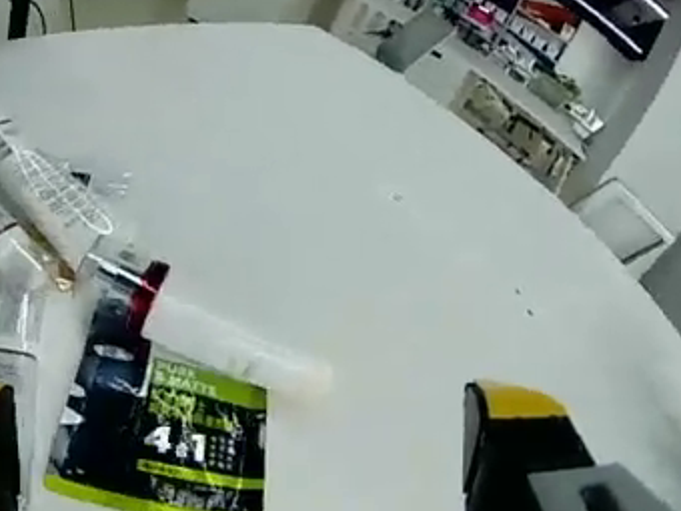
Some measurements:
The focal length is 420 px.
[request] Give me the range from the camera to the point at <129, 45>. Report lengths in centimetres. Tell me briefly.
[reply] Maybe 48.5 centimetres.
[request] Who is nearer to the camera, the point at <213, 495> or the point at <219, 237>? Answer in a sentence.
[reply] The point at <213, 495> is closer to the camera.
[request] Distance of the point at <157, 103> from the lens in centimetres? Answer in a sentence.
[reply] That's 41.6 centimetres.
[request] How far would I have to move to get from the point at <213, 495> to the point at <333, 381> in a straight line in centimetres? Tell me briefly.
[reply] About 12.1 centimetres apart.
[request] Find out if the point at <333, 381> is farther than 13 centimetres from the camera
(yes/no)
[reply] yes
[request] What's the range from the camera to the point at <277, 109> in centimetres? Answer in a sentence.
[reply] The point at <277, 109> sits about 53.9 centimetres away.
